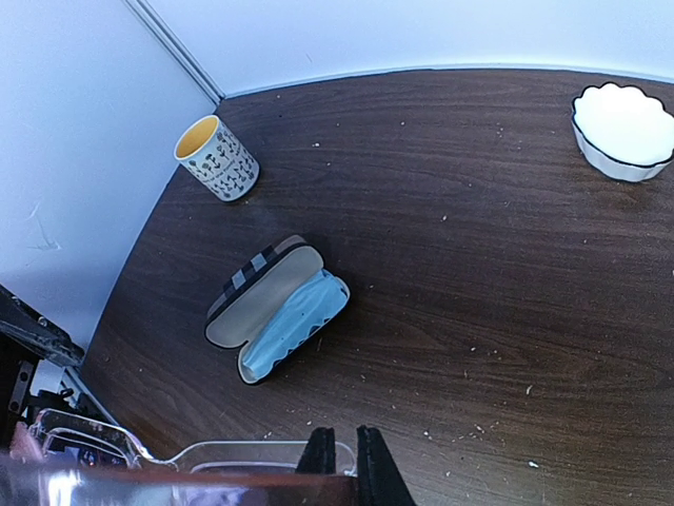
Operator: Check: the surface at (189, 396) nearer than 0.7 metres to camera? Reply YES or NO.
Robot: YES
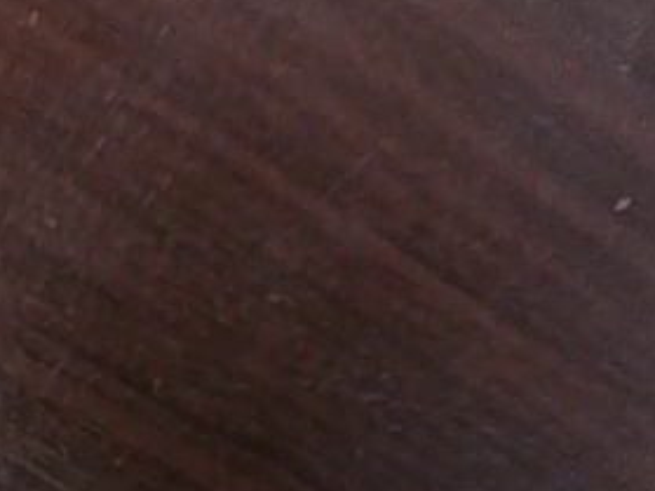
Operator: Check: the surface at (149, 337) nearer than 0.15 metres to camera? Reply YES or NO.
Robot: YES
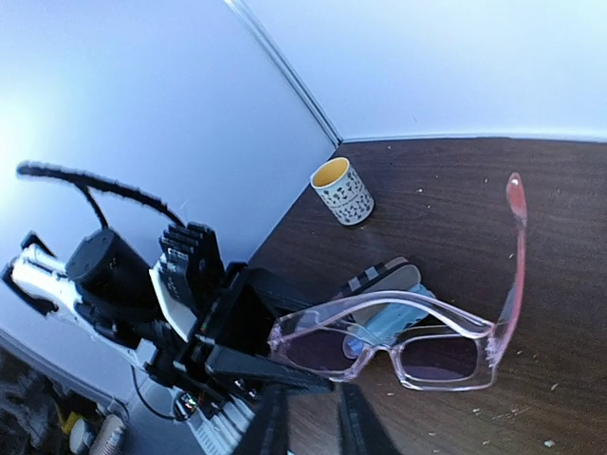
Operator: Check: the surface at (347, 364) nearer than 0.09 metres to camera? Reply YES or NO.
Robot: NO
